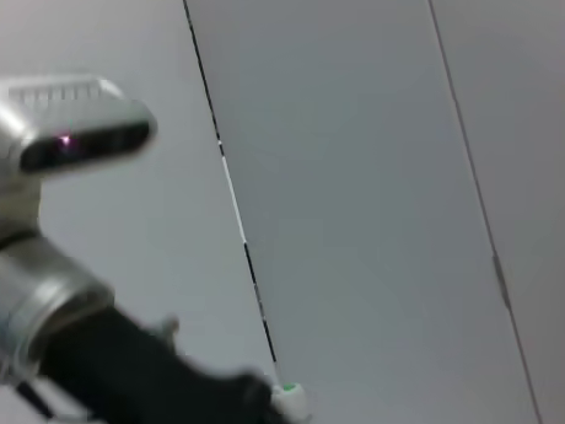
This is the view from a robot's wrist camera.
Operator: Camera-wise, point column 498, row 111 or point column 113, row 220, which is closer?
Robot: Point column 498, row 111, I think.
Operator: Looking at this photo, what's the depth of point column 175, row 35? (in centimetres)
Robot: The camera is 98.9 cm from point column 175, row 35.
Operator: 200 cm — is point column 113, row 5 closer than that to the camera?
Robot: yes
Operator: need distance point column 554, row 182 to point column 113, row 5
(in centimetres)
Robot: Straight line: 60.5 cm.
Operator: Let me know the depth of point column 87, row 256. (in centimetres)
Robot: 88.8 cm.
Operator: Say the depth of point column 531, row 354. (in centimetres)
Robot: Close to 64.5 cm.
Operator: how far is it point column 531, row 354 to point column 175, row 35
(in centimetres)
Robot: My estimate is 60.8 cm.
Operator: From this vantage point, how far off is point column 554, row 182? (in centimetres)
Robot: Around 59.7 cm.
